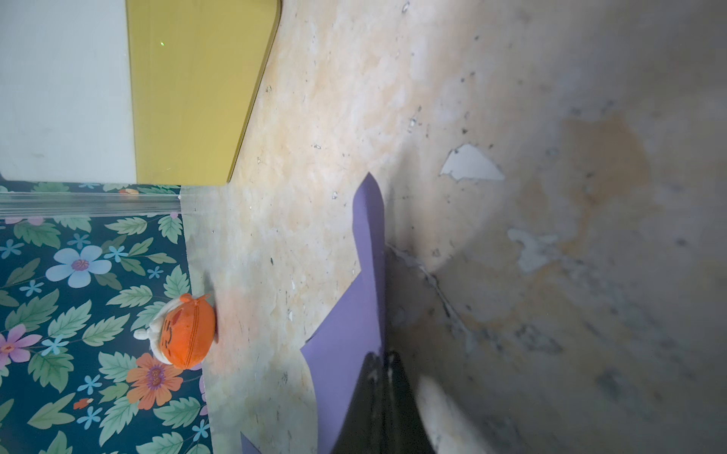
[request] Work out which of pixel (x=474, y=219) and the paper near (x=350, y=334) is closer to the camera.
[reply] pixel (x=474, y=219)
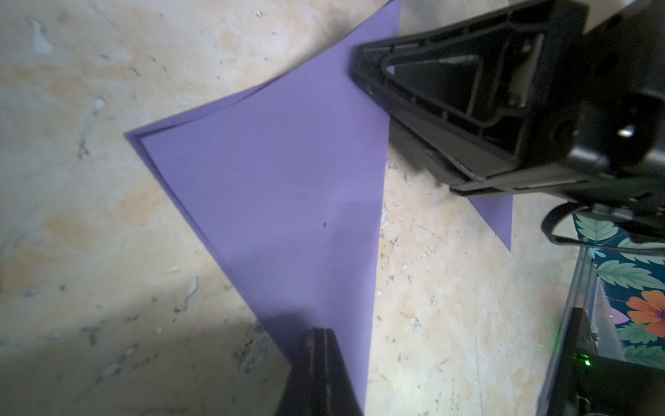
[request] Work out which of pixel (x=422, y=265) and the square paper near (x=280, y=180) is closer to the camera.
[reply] the square paper near (x=280, y=180)
